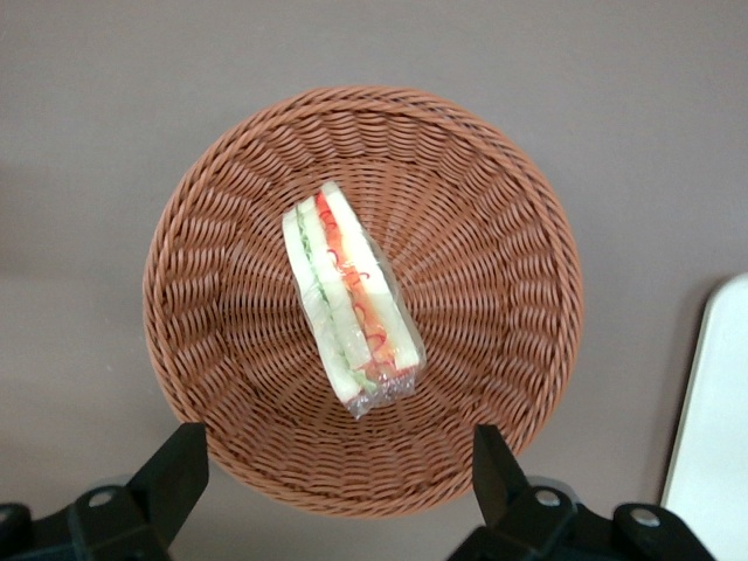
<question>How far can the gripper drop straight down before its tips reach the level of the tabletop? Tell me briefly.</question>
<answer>The drop is 19.5 cm.</answer>
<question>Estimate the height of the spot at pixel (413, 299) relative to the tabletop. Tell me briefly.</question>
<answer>Its height is 1.5 cm.</answer>
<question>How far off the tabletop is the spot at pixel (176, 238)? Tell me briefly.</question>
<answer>Its height is 5.0 cm.</answer>
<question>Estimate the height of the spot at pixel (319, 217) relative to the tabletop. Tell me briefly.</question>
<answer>It's 5.9 cm up.</answer>
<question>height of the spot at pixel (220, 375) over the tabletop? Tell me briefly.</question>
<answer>Its height is 2.5 cm.</answer>
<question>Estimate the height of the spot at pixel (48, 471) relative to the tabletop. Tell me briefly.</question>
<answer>Its height is 0.0 cm.</answer>
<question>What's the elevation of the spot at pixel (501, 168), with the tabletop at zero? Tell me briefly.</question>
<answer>It's 5.3 cm up.</answer>
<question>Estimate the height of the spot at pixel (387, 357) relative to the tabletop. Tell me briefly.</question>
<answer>It's 12.7 cm up.</answer>
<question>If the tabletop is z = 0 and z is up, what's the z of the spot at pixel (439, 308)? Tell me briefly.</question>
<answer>It's 1.6 cm up.</answer>
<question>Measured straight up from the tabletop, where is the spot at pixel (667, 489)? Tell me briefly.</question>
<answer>Its height is 0.0 cm.</answer>
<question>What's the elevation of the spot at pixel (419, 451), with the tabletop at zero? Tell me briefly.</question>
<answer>It's 2.8 cm up.</answer>
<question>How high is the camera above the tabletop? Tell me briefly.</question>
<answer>The camera is at 35.1 cm.</answer>
